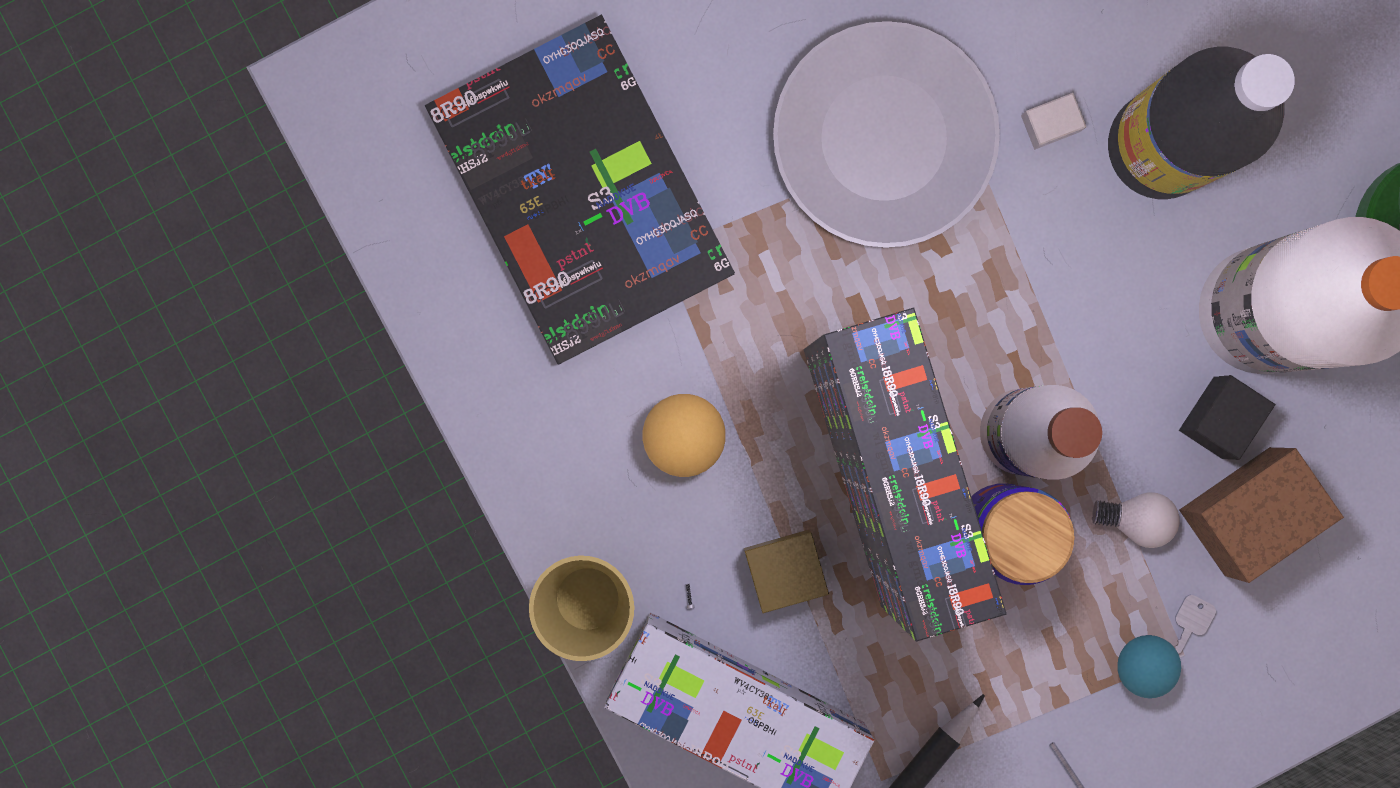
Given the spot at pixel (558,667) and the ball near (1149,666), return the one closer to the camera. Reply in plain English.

Depth-wise, of the spot at pixel (558,667) and the ball near (1149,666), the nearer is the ball near (1149,666).

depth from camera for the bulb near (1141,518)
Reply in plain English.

The bulb near (1141,518) is at a depth of 158 centimetres.

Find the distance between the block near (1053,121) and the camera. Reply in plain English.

The estimated depth of the block near (1053,121) from the camera is 160 centimetres.

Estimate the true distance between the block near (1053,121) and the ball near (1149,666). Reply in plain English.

A string stretched from the block near (1053,121) to the ball near (1149,666) would measure 37 centimetres.

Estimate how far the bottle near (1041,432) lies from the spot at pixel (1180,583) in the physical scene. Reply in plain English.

Taking depth into account, the spot at pixel (1180,583) and the bottle near (1041,432) are 25 centimetres apart.

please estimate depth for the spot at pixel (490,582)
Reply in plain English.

The spot at pixel (490,582) is at a depth of 252 centimetres.

